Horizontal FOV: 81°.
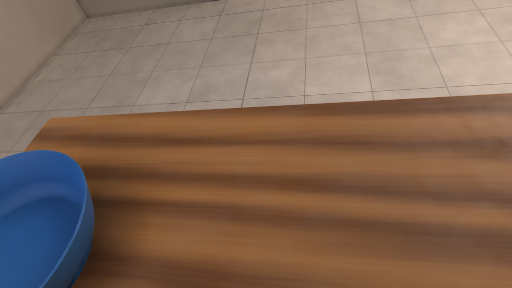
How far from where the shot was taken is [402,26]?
1729mm

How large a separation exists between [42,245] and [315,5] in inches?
85.65

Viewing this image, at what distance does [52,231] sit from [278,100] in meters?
1.307

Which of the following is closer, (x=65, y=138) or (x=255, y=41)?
(x=65, y=138)

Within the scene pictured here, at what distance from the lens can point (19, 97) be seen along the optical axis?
2.019 metres

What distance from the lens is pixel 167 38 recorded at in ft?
7.125

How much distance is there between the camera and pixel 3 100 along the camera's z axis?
197.8cm

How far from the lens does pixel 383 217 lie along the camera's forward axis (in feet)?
0.781

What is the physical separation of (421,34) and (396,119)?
1.654 metres

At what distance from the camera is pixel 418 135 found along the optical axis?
11.11 inches

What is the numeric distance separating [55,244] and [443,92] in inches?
59.67

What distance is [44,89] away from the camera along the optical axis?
6.648ft

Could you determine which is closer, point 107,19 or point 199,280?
point 199,280

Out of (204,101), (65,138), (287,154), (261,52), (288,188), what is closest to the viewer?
(288,188)

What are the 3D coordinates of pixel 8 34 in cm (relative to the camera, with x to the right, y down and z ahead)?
(-166.3, -73.6, 202.0)

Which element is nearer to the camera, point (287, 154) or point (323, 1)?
point (287, 154)

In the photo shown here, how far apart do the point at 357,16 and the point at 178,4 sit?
146.4 centimetres

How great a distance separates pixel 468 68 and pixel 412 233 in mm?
1537

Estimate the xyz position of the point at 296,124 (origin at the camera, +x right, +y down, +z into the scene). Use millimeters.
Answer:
(43, -21, 320)

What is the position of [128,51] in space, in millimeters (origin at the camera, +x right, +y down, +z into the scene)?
(-914, -663, 2154)

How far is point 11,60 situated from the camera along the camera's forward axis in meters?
2.035

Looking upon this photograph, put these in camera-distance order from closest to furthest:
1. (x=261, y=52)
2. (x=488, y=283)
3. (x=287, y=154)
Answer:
(x=488, y=283) < (x=287, y=154) < (x=261, y=52)

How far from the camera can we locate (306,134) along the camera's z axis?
309 millimetres
